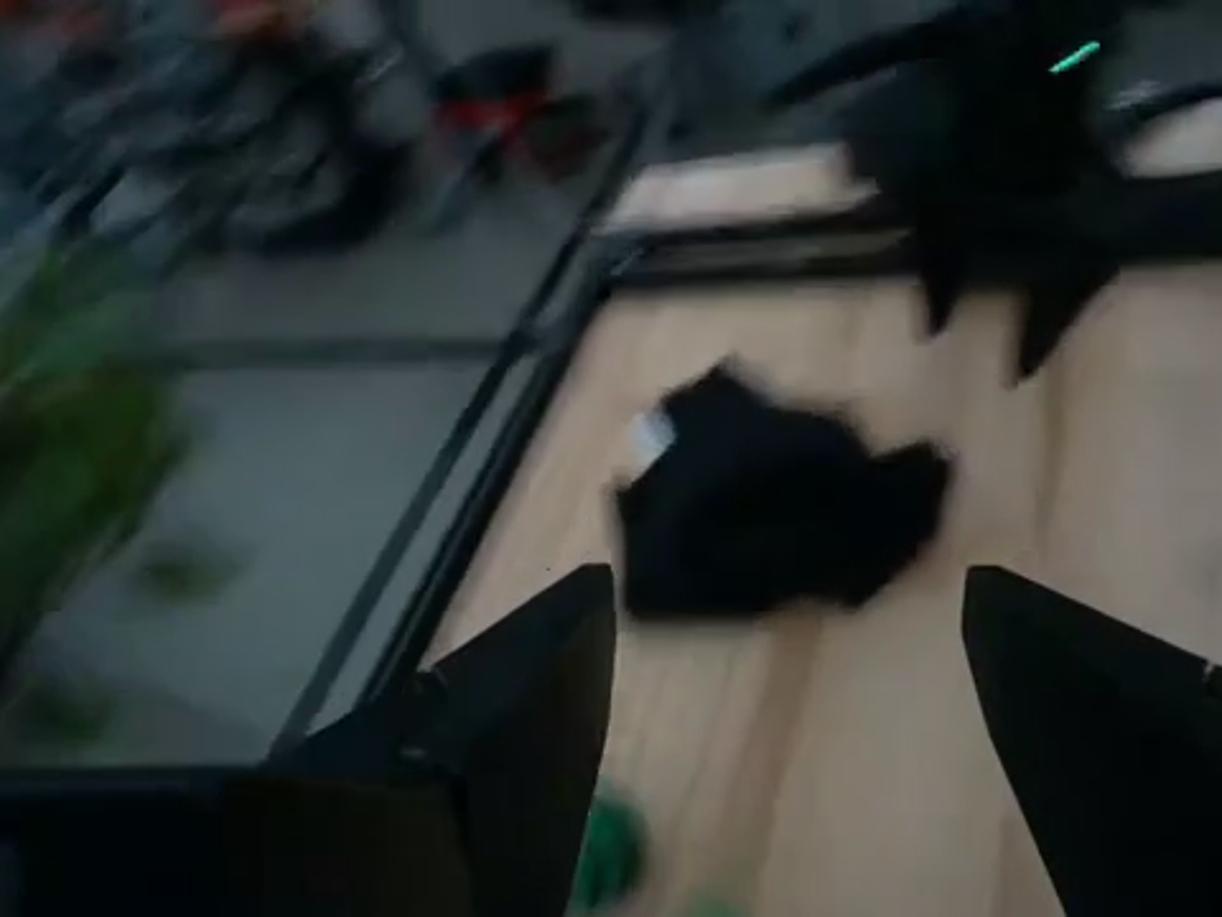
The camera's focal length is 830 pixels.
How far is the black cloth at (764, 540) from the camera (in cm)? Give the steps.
Actual size ≈ 13.2 cm
Opposite edges: (736, 615), (814, 410)
Size in pixels = √((814 − 736)² + (615 − 410)²) = 219 px
Depth = focal length × actual size / size in pixels = 830 × 13.2 / 219 = 50.0 cm
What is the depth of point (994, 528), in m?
0.484
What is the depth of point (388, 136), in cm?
308.7
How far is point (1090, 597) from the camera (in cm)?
44.0
